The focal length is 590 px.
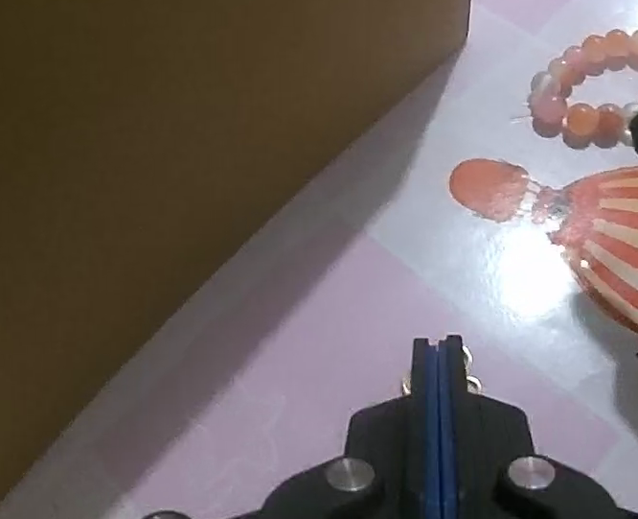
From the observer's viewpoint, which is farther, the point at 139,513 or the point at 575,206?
the point at 575,206

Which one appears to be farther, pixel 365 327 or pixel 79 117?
pixel 365 327

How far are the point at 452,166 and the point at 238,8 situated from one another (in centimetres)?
8.5

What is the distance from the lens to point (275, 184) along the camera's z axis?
0.517 feet

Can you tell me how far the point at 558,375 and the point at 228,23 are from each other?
0.359 feet

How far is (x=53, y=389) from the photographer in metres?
0.131

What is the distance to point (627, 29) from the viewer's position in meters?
0.183

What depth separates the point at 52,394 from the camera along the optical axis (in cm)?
13.2

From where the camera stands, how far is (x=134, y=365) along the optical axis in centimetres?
15.2

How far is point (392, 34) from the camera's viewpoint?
154 mm

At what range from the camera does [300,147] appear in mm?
155

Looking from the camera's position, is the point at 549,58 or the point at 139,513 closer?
the point at 139,513

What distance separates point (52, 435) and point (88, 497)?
1.9 centimetres

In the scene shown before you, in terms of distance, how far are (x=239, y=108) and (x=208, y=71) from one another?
0.016m

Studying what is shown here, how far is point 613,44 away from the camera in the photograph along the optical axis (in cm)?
17.6

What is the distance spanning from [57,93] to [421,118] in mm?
119

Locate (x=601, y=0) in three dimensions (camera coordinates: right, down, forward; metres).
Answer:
(0.105, -0.099, 0.191)

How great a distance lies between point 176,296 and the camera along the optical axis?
0.499 ft

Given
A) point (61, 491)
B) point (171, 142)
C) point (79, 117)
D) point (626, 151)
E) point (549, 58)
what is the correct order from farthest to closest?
1. point (549, 58)
2. point (626, 151)
3. point (61, 491)
4. point (171, 142)
5. point (79, 117)

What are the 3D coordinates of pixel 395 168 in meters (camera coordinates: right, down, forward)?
(0.022, -0.027, 0.170)

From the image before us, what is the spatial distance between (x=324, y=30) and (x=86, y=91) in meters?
0.062

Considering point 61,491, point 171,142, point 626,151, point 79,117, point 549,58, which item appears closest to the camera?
point 79,117

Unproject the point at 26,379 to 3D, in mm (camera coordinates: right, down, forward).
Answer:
(-68, 28, 121)
